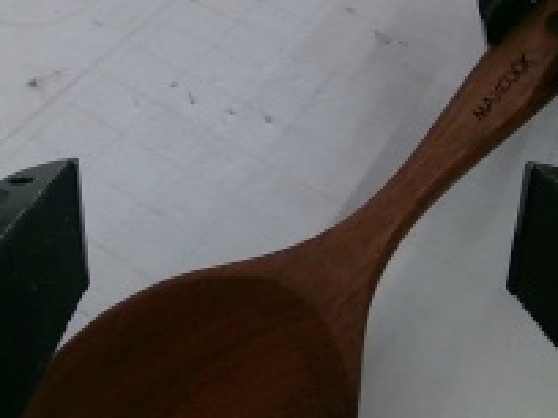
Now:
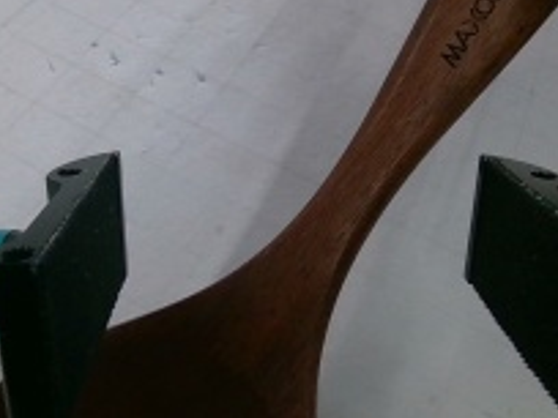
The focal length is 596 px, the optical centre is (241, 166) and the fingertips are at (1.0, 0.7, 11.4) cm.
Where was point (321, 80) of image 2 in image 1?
[375, 126]
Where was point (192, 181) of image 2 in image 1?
[258, 211]
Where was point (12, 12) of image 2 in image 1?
[103, 52]
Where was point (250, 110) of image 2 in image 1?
[311, 150]
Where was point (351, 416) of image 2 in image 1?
out of view
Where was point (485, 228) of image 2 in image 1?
[532, 237]
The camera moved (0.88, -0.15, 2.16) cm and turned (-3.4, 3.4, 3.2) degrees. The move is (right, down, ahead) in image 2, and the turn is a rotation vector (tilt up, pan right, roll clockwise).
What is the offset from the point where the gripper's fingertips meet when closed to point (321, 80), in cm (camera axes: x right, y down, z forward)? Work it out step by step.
Same point in image 1: (375, 126)
Lens distortion: small
Corrected for the turn = (375, 126) rotated by (3.4, -3.4, -3.2) degrees = (336, 85)
Disparity in x = 336 − 321 = 15 px
Pixels from centre = 336 − 241 = 95 px
Depth = (focal length × move right − pixels from centre × move ahead) / disparity = (596 × 0.88 − 95 × 2.16) / 15 = (524.48 − 205.2) / 15 = 319.28 / 15 = 21.3 cm
Right of the camera = (x − centre x) × depth / focal length = (321 − 241) × 21.3 / 596 = 2.9 cm
Down from the camera = (y − centre y) × depth / focal length = (80 − 166) × 21.3 / 596 = -3.1 cm
Offset = (right, down, depth) − fingertips = (2.9, -3.1, 21.3) − (1.0, 0.7, 11.4) = (1.9, -3.8, 9.9) cm
If I closed now, would that point be between the fingertips? no
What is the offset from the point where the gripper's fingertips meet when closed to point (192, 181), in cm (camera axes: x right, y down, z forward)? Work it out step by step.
Same point in image 1: (258, 211)
Lens distortion: small
Corrected for the turn = (258, 211) rotated by (3.4, -3.4, -3.2) degrees = (224, 176)
Disparity in x = 224 − 192 = 32 px
Pixels from centre = 224 − 241 = -17 px
Depth = (focal length × move right − pixels from centre × move ahead) / disparity = (596 × 0.88 − (-17) × 2.16) / 32 = (524.48 − (-36.72)) / 32 = 561.2 / 32 = 17.5 cm
Right of the camera = (x − centre x) × depth / focal length = (192 − 241) × 17.5 / 596 = -1.4 cm
Down from the camera = (y − centre y) × depth / focal length = (181 − 166) × 17.5 / 596 = 0.4 cm
Offset = (right, down, depth) − fingertips = (-1.4, 0.4, 17.5) − (1.0, 0.7, 11.4) = (-2.4, -0.3, 6.1) cm
If I closed now, would that point be between the fingertips? no
